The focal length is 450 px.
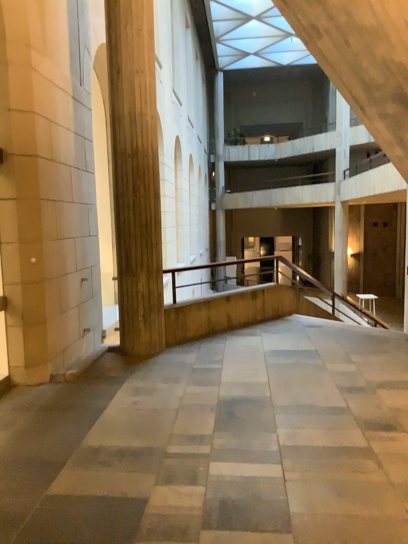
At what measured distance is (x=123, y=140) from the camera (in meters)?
4.93

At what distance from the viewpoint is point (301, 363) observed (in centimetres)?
467

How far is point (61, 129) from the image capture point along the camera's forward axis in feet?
14.8

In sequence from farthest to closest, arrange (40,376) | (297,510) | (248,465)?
(40,376) > (248,465) > (297,510)

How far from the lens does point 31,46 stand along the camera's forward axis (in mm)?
4137

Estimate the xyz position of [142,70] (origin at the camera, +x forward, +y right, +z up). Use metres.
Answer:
(4.87, -0.65, 2.11)

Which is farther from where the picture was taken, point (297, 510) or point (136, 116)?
point (136, 116)

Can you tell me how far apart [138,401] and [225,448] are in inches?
40.8

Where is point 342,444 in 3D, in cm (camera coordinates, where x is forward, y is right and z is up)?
(303, 93, -120)

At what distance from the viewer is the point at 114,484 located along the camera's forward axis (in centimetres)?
263

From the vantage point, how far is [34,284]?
4.23m

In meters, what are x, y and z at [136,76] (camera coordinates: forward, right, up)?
(4.88, -0.73, 2.05)

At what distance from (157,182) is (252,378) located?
232cm

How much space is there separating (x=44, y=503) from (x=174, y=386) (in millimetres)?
1785

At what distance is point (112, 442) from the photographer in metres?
3.12

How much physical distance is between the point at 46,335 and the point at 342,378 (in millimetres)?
2824

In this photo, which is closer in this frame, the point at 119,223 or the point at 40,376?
the point at 40,376

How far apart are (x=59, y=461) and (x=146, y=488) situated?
672 millimetres

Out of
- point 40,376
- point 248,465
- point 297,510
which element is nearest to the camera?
point 297,510

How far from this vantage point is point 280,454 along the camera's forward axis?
2.93 meters

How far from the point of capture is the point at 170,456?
2930 millimetres

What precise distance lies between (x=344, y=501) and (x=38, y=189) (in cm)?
352

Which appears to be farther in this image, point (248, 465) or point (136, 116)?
point (136, 116)
